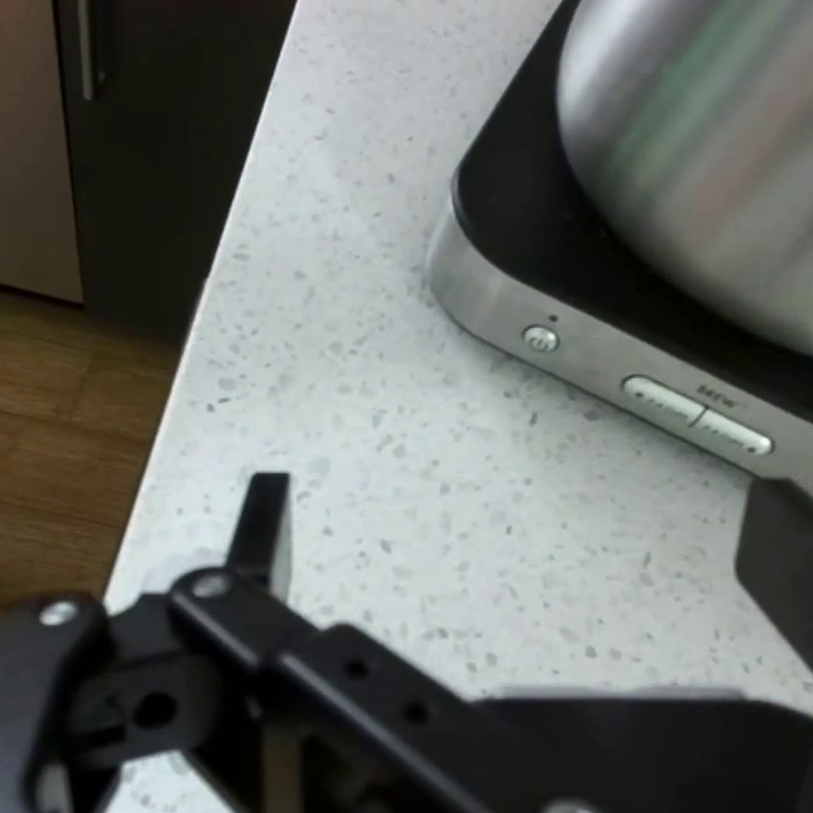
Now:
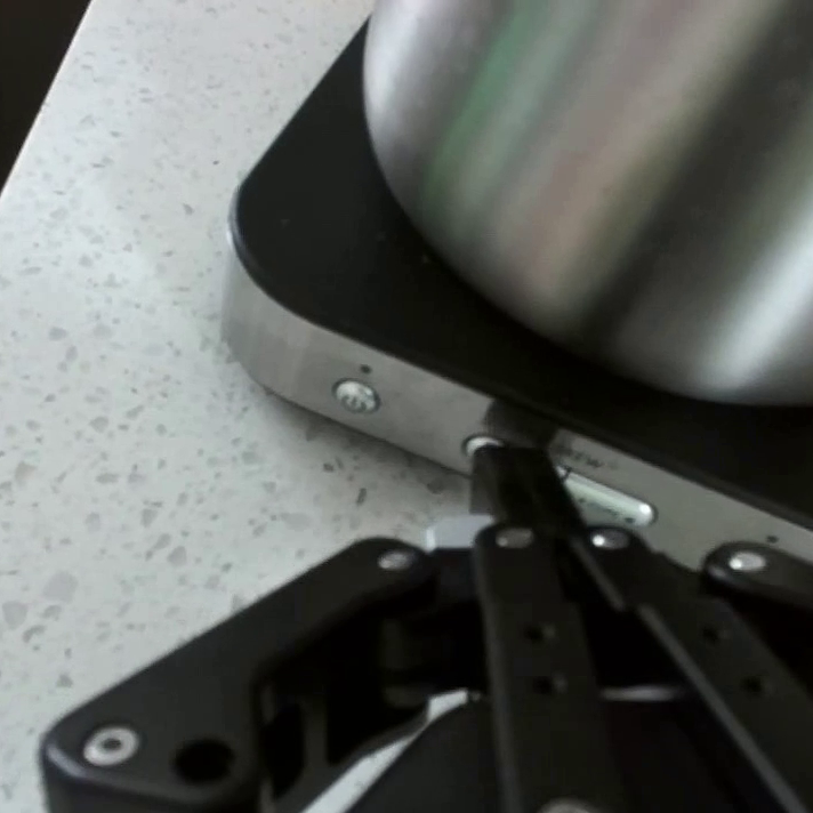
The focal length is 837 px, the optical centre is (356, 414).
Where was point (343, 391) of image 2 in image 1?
[530, 334]
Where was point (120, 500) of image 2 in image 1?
[355, 407]
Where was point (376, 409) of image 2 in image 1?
[555, 350]
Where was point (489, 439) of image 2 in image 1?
[645, 379]
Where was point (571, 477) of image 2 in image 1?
[708, 414]
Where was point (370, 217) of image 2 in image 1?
[558, 197]
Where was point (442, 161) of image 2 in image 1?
[622, 150]
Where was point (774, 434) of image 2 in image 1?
out of view
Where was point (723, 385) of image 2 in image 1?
out of view
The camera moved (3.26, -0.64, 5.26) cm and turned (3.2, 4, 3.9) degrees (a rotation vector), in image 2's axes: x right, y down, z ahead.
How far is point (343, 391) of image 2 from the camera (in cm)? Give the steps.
In image 1: (530, 334)
Lens distortion: small
Corrected for the turn = (530, 334) rotated by (-3.2, -4, -3.9) degrees = (465, 372)
Parallax in x = 465 - 343 = 122 px
Pixels from centre = 465 - 356 = 109 px
Depth = (focal length * move right - pixels from centre * move ahead) / parallax = (837 * 3.26 - 109 * 5.26) / 122 = (2728.62 - 573.34) / 122 = 2155.28 / 122 = 17.7 cm
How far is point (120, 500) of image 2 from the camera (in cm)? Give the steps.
In image 1: (355, 407)
Lens distortion: small
Corrected for the turn = (355, 407) rotated by (-3.2, -4, -3.9) degrees = (298, 456)
Parallax in x = 298 - 120 = 178 px
Pixels from centre = 298 - 356 = -58 px
Depth = (focal length * move right - pixels from centre * move ahead) / parallax = (837 * 3.26 - (-58) * 5.26) / 178 = (2728.62 - (-305.08)) / 178 = 3033.7 / 178 = 17.0 cm
